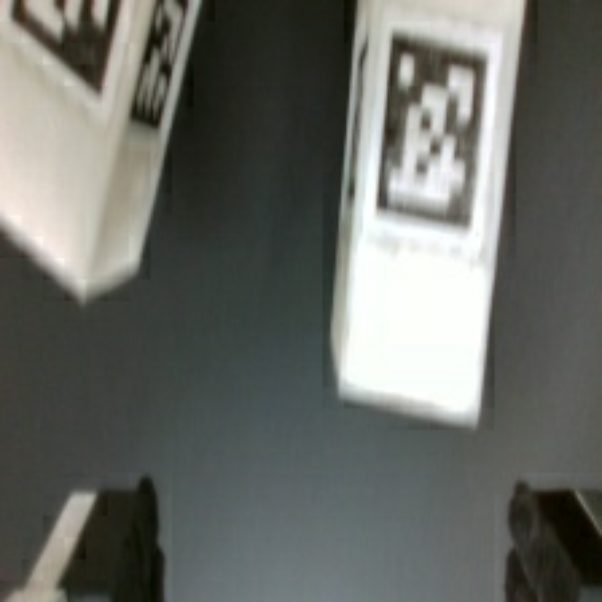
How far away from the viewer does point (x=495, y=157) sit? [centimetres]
It's roughly 8.7 centimetres from the lens.
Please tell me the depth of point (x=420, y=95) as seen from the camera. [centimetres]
8.5 centimetres, roughly.
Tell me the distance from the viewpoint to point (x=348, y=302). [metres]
Depth: 0.089 metres.
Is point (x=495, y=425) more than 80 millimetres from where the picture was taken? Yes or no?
yes
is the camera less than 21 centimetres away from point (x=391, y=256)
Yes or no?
yes
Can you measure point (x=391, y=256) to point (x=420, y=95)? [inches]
approx 0.7 inches
